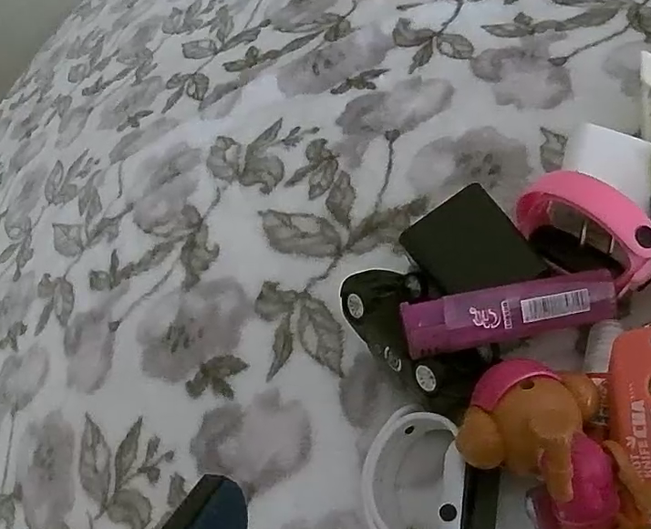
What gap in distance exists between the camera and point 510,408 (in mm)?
160

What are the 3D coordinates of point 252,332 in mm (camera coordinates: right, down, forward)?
(-37, 33, 277)

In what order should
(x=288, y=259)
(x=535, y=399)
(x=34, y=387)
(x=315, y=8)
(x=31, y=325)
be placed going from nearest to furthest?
1. (x=535, y=399)
2. (x=288, y=259)
3. (x=34, y=387)
4. (x=31, y=325)
5. (x=315, y=8)

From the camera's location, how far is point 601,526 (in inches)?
5.26

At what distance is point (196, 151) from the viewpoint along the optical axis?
37.5cm

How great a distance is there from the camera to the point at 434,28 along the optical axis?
1.112 ft

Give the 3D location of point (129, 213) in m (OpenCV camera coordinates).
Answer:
(-0.138, -0.037, 0.376)

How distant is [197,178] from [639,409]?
296mm

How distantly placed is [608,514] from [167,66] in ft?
1.582

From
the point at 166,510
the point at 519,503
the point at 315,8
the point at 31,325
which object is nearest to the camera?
the point at 519,503

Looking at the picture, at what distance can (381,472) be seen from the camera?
0.213 m

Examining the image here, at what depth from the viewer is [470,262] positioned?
0.213m

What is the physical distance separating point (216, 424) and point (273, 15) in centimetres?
33.8

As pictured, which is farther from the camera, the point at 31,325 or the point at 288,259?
the point at 31,325

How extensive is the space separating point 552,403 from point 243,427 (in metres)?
0.148

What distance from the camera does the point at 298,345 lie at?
26.1cm

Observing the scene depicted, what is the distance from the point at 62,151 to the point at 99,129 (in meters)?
0.051

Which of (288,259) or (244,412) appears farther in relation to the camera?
(288,259)

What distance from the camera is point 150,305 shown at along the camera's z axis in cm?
32.0

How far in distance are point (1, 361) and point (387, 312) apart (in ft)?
1.052

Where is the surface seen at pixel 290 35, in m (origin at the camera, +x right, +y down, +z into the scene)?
(-0.035, -0.177, 0.413)

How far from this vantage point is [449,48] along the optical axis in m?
0.328

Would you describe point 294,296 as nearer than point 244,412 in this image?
No
